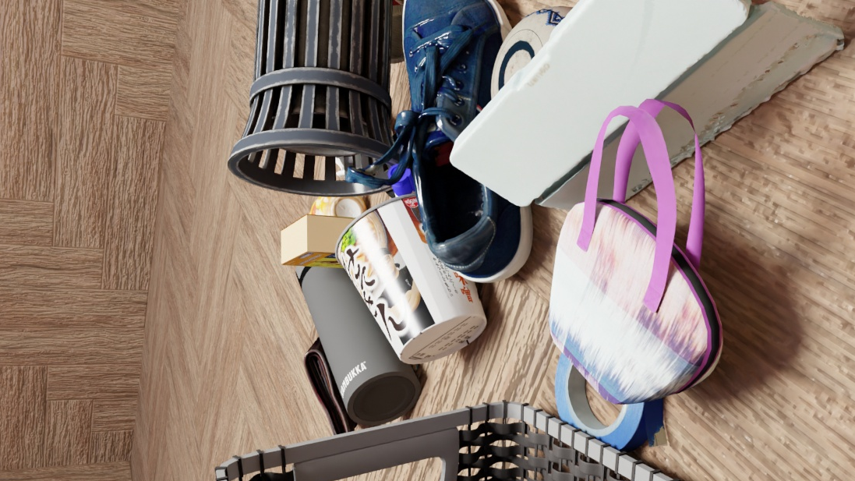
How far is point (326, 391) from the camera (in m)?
0.848
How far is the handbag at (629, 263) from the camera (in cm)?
41.3
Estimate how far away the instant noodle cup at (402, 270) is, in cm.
67.0
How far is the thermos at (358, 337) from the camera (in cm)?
83.7
